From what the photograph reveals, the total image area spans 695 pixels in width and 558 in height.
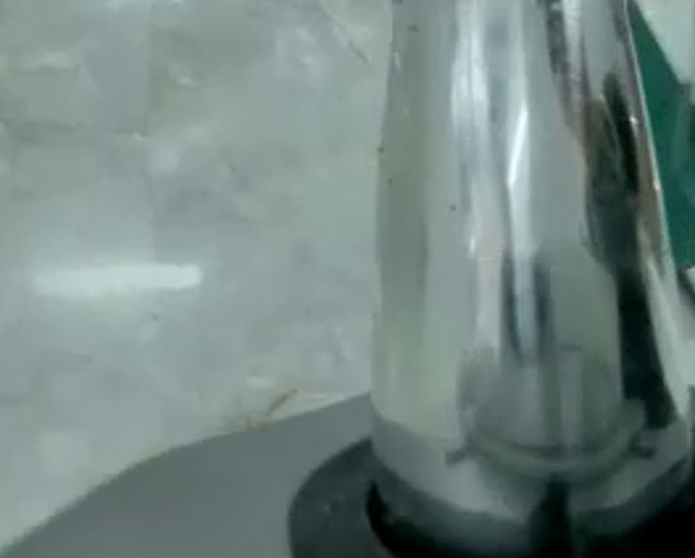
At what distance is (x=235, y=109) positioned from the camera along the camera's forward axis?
0.679m

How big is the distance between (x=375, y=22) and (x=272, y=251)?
0.790 m

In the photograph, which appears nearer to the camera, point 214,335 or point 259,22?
point 214,335

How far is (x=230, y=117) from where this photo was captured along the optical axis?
0.666 metres

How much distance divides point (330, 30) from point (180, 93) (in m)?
0.454

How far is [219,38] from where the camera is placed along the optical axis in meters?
0.706

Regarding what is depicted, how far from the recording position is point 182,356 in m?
0.519

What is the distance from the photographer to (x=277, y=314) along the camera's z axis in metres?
0.595

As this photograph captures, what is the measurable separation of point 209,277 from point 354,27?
76.0 cm

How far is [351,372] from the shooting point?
2.000 feet

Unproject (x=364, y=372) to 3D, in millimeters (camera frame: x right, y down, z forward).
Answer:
(21, 136, 620)

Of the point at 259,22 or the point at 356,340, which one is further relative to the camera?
the point at 259,22

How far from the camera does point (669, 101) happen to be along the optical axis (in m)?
0.829

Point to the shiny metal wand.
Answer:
[501, 114]

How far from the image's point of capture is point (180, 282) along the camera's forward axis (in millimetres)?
548

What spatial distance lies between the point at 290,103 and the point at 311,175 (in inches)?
6.14

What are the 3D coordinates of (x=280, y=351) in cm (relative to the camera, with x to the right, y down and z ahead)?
(-8.9, 9.5, 57.7)
